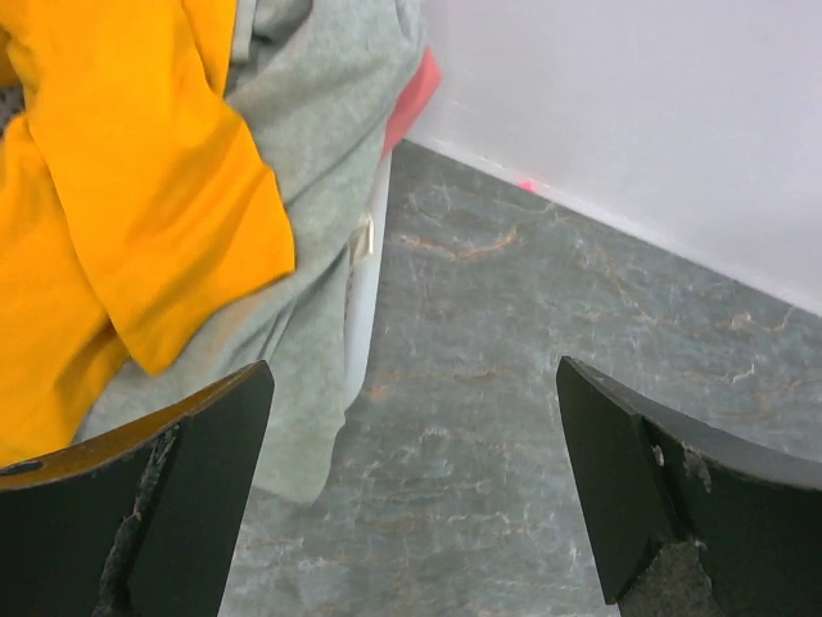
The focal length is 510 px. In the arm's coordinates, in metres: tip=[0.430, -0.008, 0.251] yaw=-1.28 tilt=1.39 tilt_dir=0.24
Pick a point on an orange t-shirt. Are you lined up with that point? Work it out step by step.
Orange t-shirt: pixel (116, 206)
Going straight down, the gripper lands at: (323, 497)
Gap right in the picture ~ -0.123 m
Gap up in the picture ~ 0.102 m
Picture right, in the arm's axes = (cos(yaw), sin(yaw)) = (cos(-1.28), sin(-1.28)) = (0.287, -0.958)
Picture up, in the arm's axes = (-sin(yaw), cos(yaw)) = (0.958, 0.287)
Move = gap right * picture right + gap up * picture up = -0.123 * (0.287, -0.958) + 0.102 * (0.958, 0.287) = (0.062, 0.147) m
New position = tip + move = (0.430, -0.008) + (0.062, 0.147) = (0.492, 0.139) m
Length of the move = sqrt(0.062**2 + 0.147**2) = 0.160 m
Lined up (within 0.02 m)? 0.160 >= 0.02, so no
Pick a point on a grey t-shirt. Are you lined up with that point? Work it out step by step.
Grey t-shirt: pixel (315, 154)
Going straight down, the gripper lands at: (323, 497)
Gap right in the picture ~ -0.035 m
Gap up in the picture ~ 0.152 m
Picture right, in the arm's axes = (cos(yaw), sin(yaw)) = (cos(-1.28), sin(-1.28)) = (0.287, -0.958)
Picture up, in the arm's axes = (-sin(yaw), cos(yaw)) = (0.958, 0.287)
Move = gap right * picture right + gap up * picture up = -0.035 * (0.287, -0.958) + 0.152 * (0.958, 0.287) = (0.136, 0.077) m
New position = tip + move = (0.430, -0.008) + (0.136, 0.077) = (0.566, 0.069) m
Length of the move = sqrt(0.136**2 + 0.077**2) = 0.156 m
Lined up (within 0.02 m)? 0.156 >= 0.02, so no
